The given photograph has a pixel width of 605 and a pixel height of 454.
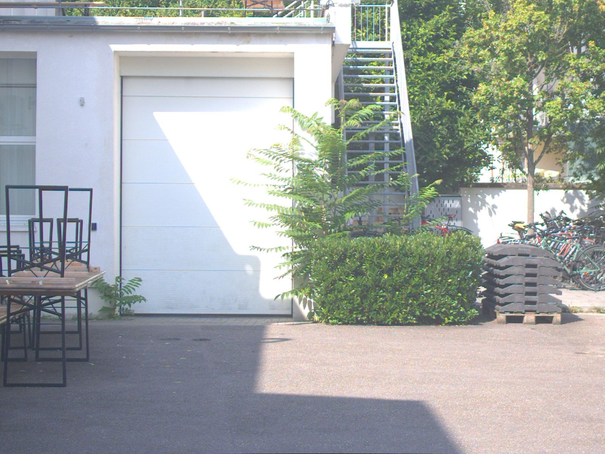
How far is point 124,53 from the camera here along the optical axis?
57.8 ft

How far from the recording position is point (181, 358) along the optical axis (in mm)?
12157

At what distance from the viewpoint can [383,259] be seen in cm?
1563

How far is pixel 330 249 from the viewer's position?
15809mm

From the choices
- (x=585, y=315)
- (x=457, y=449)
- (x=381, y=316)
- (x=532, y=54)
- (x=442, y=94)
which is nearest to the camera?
(x=457, y=449)

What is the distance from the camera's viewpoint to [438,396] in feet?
33.1

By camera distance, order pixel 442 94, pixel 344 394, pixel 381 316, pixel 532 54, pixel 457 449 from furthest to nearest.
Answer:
pixel 442 94, pixel 532 54, pixel 381 316, pixel 344 394, pixel 457 449

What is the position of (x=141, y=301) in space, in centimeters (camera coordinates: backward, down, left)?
(-1750, 99, 216)

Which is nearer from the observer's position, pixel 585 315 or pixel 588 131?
pixel 585 315

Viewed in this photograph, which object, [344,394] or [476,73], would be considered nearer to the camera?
[344,394]

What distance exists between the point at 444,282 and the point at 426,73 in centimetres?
1363

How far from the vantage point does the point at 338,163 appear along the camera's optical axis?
17504 mm

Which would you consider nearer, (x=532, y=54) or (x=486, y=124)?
(x=532, y=54)

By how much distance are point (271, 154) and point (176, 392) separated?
869 centimetres

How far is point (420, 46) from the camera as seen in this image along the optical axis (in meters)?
28.8

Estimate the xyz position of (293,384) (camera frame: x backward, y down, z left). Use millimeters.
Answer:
(-10583, 1276, 75)

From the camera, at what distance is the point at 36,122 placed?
18.4 meters

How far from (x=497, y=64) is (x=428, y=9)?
17.1 feet

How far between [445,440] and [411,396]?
6.86 ft

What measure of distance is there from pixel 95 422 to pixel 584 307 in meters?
10.6

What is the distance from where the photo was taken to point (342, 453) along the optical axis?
768 cm

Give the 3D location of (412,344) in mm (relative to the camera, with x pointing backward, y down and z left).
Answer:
(-13851, 1249, -1180)

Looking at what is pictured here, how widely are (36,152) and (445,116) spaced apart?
38.4ft
